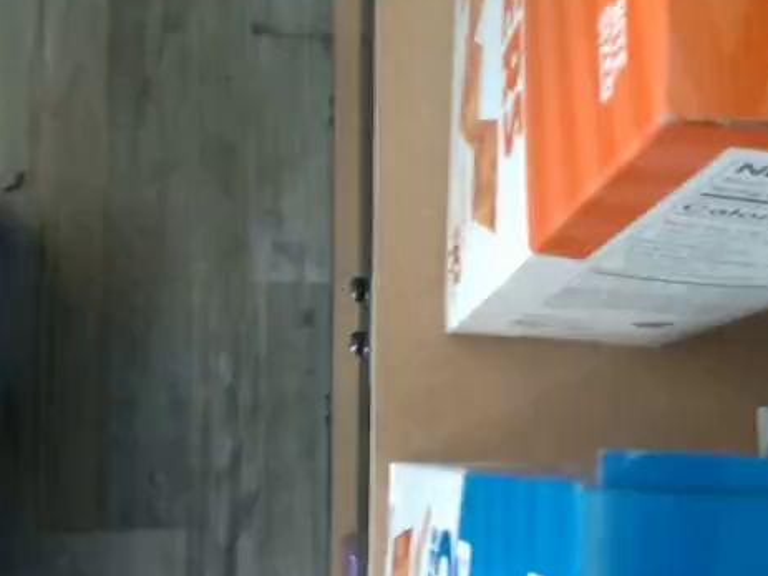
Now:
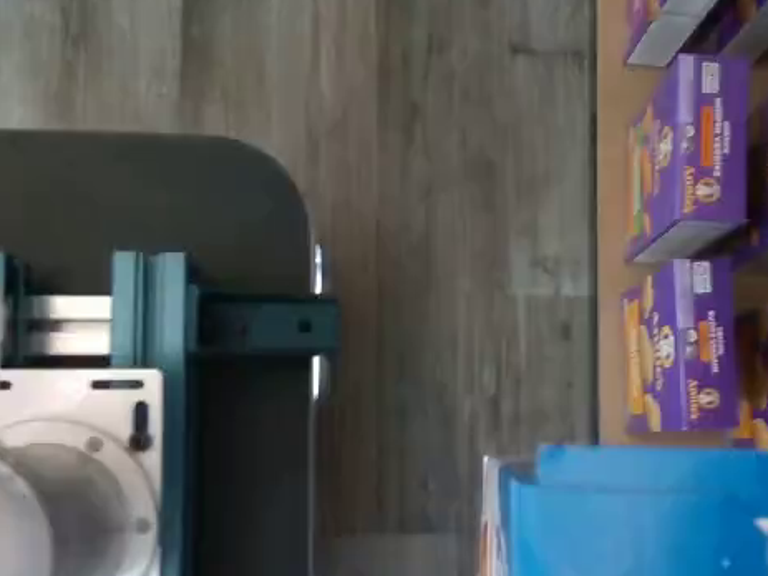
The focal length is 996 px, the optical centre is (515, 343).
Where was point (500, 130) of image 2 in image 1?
[240, 111]
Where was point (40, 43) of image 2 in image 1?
out of view
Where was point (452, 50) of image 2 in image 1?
[189, 28]
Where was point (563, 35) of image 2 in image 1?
[308, 18]
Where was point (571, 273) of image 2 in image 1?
[315, 259]
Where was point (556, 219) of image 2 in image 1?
[300, 204]
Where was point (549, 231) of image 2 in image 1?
[292, 216]
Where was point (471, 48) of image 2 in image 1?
[211, 27]
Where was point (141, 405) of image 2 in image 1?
out of view
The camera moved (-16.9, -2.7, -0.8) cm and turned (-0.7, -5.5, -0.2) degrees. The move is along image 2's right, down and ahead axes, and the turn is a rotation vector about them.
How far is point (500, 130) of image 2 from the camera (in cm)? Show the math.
Same point in image 1: (240, 111)
Lens distortion: small
Corrected for the turn = (240, 111) rotated by (0.7, 5.5, 0.2) degrees = (341, 102)
Disparity in x = 341 - 500 = -159 px
Pixels from centre = 341 - 515 = -174 px
Depth = (focal length · move right - pixels from centre · move ahead) / disparity = (996 · (-16.9) - (-174) · (-0.8)) / (-159) = (-16832.4 - 139.2) / (-159) = -16971.6 / (-159) = 106.7 cm
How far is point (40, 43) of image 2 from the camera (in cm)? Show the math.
Same point in image 1: out of view, so can't triangulate
Depth by eye ≈ 102.9 cm
